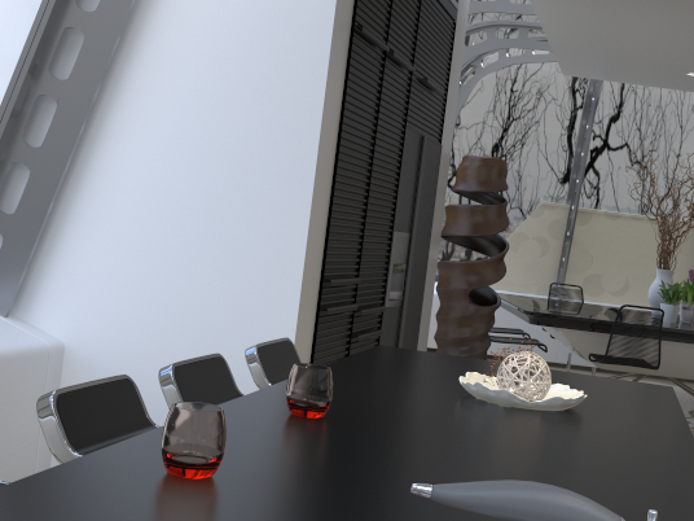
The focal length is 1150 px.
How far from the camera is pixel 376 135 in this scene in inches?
211

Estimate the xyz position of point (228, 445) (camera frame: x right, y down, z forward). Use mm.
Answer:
(-206, 322, 2023)

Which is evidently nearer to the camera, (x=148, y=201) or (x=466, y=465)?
(x=466, y=465)

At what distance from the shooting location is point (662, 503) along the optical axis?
1945 mm

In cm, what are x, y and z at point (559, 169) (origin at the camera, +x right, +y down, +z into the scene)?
(230, -98, 1226)

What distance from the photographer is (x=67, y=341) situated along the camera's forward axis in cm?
481

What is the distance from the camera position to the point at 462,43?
7.27 m

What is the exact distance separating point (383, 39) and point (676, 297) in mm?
5135

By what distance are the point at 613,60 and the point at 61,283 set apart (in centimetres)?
613

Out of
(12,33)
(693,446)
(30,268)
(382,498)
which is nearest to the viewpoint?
(382,498)

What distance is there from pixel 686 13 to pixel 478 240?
6.86 ft

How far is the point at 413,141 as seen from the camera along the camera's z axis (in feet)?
20.2

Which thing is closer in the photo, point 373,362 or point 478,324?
point 373,362

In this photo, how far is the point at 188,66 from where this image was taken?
15.3 feet

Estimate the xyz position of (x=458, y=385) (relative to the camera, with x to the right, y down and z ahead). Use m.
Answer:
(0.31, 0.35, 3.18)

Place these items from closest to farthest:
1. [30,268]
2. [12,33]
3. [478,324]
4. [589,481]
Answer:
[589,481] → [12,33] → [30,268] → [478,324]

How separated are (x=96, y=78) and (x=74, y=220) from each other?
1.95 feet

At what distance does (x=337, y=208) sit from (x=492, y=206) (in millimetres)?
3005

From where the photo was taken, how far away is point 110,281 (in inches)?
187

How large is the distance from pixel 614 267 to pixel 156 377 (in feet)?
28.3

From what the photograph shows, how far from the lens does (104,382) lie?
258 cm

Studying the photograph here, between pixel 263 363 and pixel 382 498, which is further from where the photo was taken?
pixel 263 363

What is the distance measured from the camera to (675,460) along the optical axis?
7.80 ft
